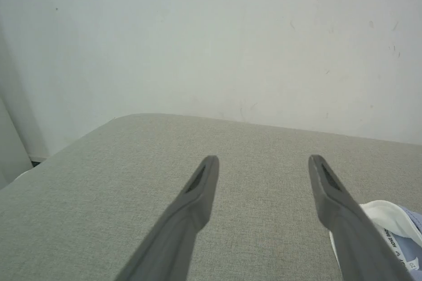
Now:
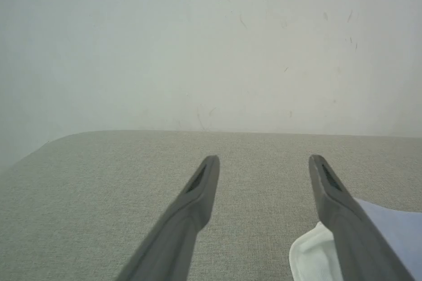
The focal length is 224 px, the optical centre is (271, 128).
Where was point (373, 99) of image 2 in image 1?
[410, 108]
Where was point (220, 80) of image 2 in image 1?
[264, 77]
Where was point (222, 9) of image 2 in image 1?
[275, 13]
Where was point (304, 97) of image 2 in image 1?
[341, 100]
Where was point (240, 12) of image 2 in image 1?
[291, 17]
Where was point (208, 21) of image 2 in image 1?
[261, 23]
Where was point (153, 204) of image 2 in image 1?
hidden
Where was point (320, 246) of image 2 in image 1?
hidden
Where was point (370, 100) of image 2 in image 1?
[407, 108]
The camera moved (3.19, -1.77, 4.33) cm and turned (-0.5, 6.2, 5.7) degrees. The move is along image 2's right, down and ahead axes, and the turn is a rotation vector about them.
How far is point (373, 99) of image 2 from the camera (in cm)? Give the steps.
Match in image 1: (410, 108)
Lens distortion: small
Corrected for the turn = (410, 108) rotated by (0.5, -6.2, -5.7) degrees = (376, 95)
Disparity in y = 95 - 99 = -4 px, too small to triangulate
Depth ~ 66.5 cm
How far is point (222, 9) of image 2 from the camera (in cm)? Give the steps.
Match in image 1: (275, 13)
Lens distortion: small
Corrected for the turn = (275, 13) rotated by (0.5, -6.2, -5.7) degrees = (239, 11)
Disparity in x = 239 - 222 = 17 px
Pixels from centre = 239 - 271 = -32 px
Depth = (focal length * move right - pixels from centre * move ahead) / disparity = (224 * 3.19 - (-32) * 4.33) / 17 = (714.56 - (-138.56)) / 17 = 853.12 / 17 = 50.2 cm
